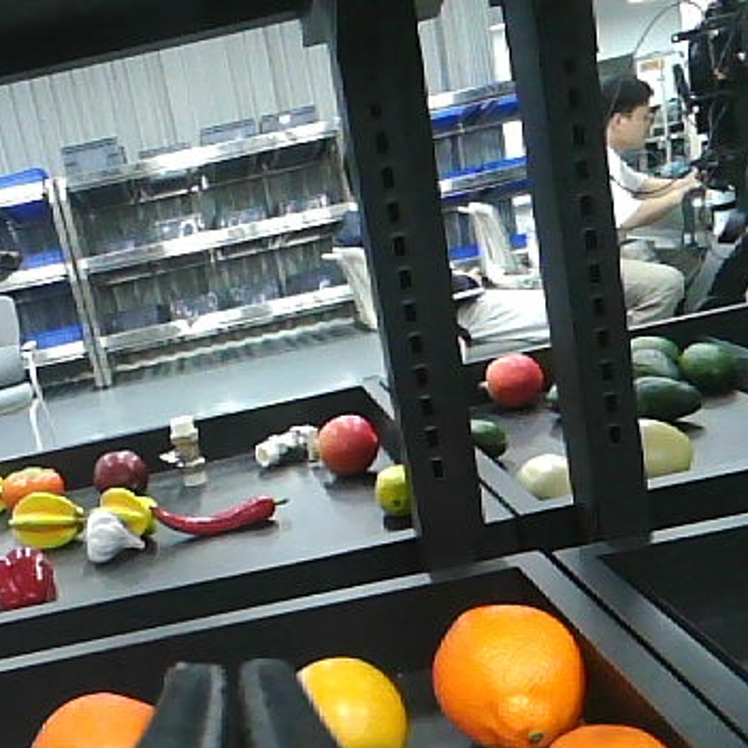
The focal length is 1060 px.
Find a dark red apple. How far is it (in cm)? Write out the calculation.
Location: (116, 467)
Opposite edges: (94, 472), (148, 472)
Span in the image = 148 - 94 = 54 px
Actual span ≈ 7.3 cm
Depth = focal length * actual span / span in the image = 1060 * 7.3 / 54 = 143.3 cm
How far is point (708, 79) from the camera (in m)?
2.375
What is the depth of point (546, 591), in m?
0.745
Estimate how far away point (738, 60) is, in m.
2.282
